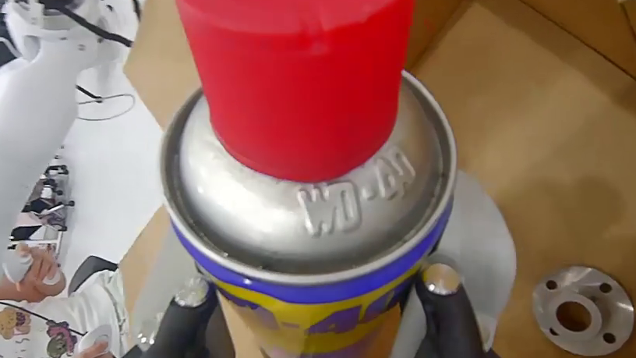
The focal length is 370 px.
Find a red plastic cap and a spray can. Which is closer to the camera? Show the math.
Red plastic cap: pixel (295, 14), depth ≈ 4.8 cm
Spray can: pixel (309, 168), depth ≈ 6.8 cm
Compare the depths: 4.8 < 6.8
Answer: red plastic cap
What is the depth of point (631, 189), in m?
0.21
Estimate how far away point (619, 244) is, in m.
0.22
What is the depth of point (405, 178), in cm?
7.7
